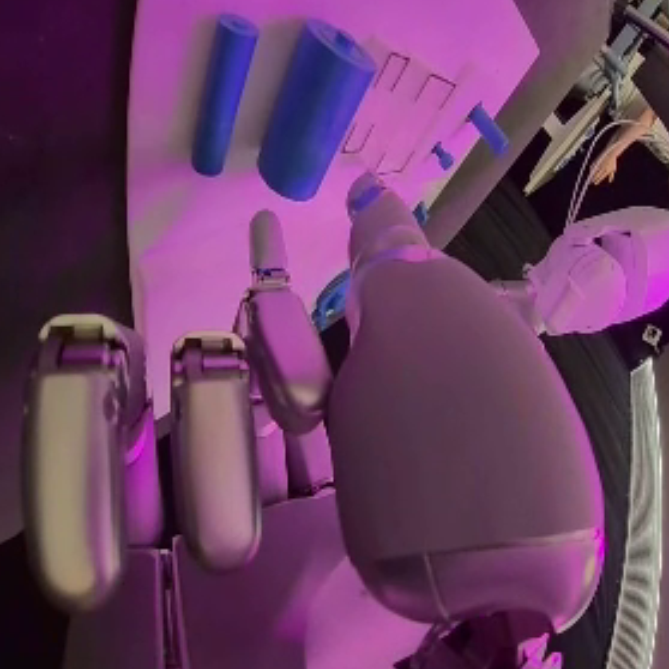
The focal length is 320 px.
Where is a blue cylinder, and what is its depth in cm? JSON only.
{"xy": [327, 77], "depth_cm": 11.2}
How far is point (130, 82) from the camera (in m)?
0.09
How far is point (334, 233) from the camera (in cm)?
28.8
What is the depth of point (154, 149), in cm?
11.0
